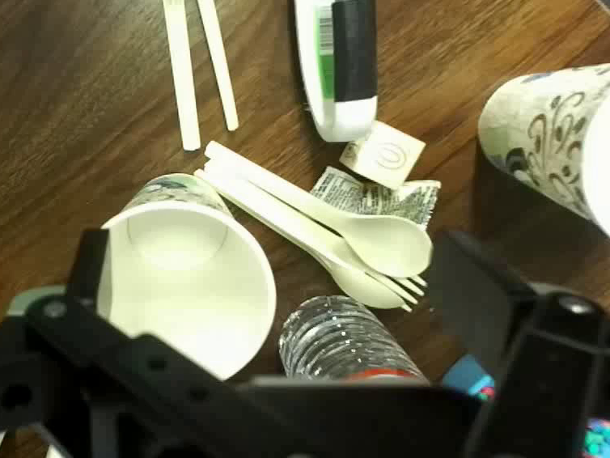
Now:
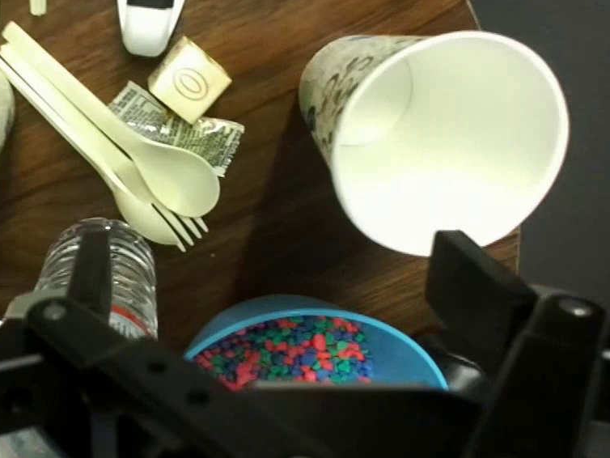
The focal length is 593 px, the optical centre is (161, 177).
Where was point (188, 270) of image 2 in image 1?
[412, 328]
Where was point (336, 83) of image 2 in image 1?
[546, 123]
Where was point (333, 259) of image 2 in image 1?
hidden
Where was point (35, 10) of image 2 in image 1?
[231, 126]
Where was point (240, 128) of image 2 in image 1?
[436, 184]
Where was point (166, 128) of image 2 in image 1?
[367, 200]
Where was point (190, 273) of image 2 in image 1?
[412, 332]
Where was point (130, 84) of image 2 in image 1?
[328, 169]
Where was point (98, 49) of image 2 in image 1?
[289, 146]
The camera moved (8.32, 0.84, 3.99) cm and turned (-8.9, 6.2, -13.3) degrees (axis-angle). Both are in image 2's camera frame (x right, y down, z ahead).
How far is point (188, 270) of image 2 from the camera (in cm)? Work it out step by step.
In image 1: (412, 328)
Lens distortion: small
Corrected for the turn = (412, 328) rotated by (8.9, -6.2, 13.3) degrees = (305, 273)
Disparity in x = 305 − 188 = 117 px
Pixels from centre = 305 − 161 = 144 px
Depth = (focal length × move right − pixels from centre × move ahead) ÷ disparity = (593 × 8.32 − 144 × 3.99) ÷ 117 = (4933.76 − 574.56) ÷ 117 = 4359.2 ÷ 117 = 37.3 cm
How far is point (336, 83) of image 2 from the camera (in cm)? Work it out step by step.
In image 1: (546, 123)
Lens distortion: small
Corrected for the turn = (546, 123) rotated by (8.9, -6.2, 13.3) degrees = (478, 115)
Disparity in x = 478 − 336 = 142 px
Pixels from centre = 478 − 161 = 317 px
Depth = (focal length × move right − pixels from centre × move ahead) ÷ disparity = (593 × 8.32 − 317 × 3.99) ÷ 142 = (4933.76 − 1264.83) ÷ 142 = 3668.93 ÷ 142 = 25.8 cm
